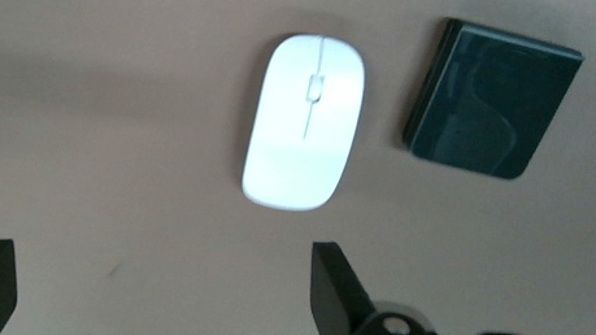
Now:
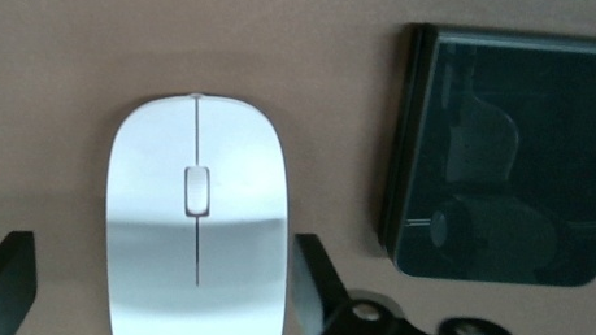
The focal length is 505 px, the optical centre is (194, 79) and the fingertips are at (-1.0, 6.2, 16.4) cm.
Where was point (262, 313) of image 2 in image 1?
[333, 160]
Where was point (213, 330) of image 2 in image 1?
[304, 165]
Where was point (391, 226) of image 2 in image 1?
[412, 131]
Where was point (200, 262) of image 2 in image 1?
[309, 125]
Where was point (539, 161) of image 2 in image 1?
[501, 106]
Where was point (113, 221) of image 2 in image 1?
[264, 95]
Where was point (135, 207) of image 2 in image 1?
[278, 90]
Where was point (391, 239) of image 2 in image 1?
[410, 138]
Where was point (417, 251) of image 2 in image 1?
[424, 146]
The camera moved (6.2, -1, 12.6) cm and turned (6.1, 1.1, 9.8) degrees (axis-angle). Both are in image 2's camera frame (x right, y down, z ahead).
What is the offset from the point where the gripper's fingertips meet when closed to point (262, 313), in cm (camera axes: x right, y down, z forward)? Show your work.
Same point in image 1: (333, 160)
Lens distortion: small
With the camera's turn undone = (333, 160) rotated by (-6.1, -1.1, -9.8) degrees = (342, 191)
Shift in y = 191 - 313 = -122 px
Pixels from centre = 191 - 79 = 112 px
Depth = (focal length · move down - pixels from centre · move ahead) / shift = (505 · (-1) - 112 · 12.6) / (-122) = (-505 - 1411.2) / (-122) = -1916.2 / (-122) = 15.7 cm
Right of the camera = (x - centre x) · depth / focal length = (262 - 194) · 15.7 / 505 = 2.1 cm
Down from the camera = (y - centre y) · depth / focal length = (313 - 79) · 15.7 / 505 = 7.3 cm
From the fingertips = (right, down, depth) - fingertips = (2.1, 7.3, 15.7) - (-1.0, 6.2, 16.4) = (3.1, 1.1, -0.7) cm
Between the fingers? maybe
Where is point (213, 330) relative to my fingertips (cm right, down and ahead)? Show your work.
Same point in image 1: (304, 165)
Lens distortion: small
With the camera's turn undone = (304, 165) rotated by (-6.1, -1.1, -9.8) degrees = (314, 201)
Shift in y = 201 - 330 = -129 px
Pixels from centre = 201 - 79 = 122 px
Depth = (focal length · move down - pixels from centre · move ahead) / shift = (505 · (-1) - 122 · 12.6) / (-129) = (-505 - 1537.2) / (-129) = -2042.2 / (-129) = 15.8 cm
Right of the camera = (x - centre x) · depth / focal length = (213 - 194) · 15.8 / 505 = 0.6 cm
Down from the camera = (y - centre y) · depth / focal length = (330 - 79) · 15.8 / 505 = 7.9 cm
From the fingertips = (right, down, depth) - fingertips = (0.6, 7.9, 15.8) - (-1.0, 6.2, 16.4) = (1.6, 1.7, -0.6) cm
Between the fingers? maybe
